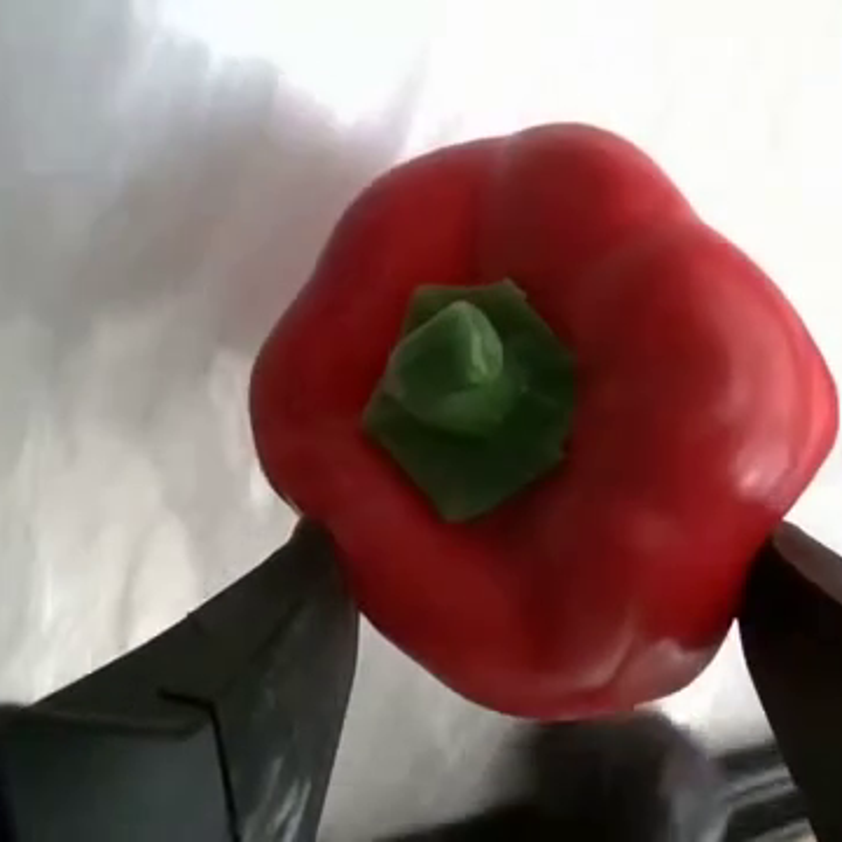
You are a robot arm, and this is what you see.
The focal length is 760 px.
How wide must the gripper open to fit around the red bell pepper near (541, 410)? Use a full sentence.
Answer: Measured across, the red bell pepper near (541, 410) comes to 7.1 cm.
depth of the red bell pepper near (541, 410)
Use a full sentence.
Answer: From where the picture was taken, the red bell pepper near (541, 410) is about 8.9 cm away.
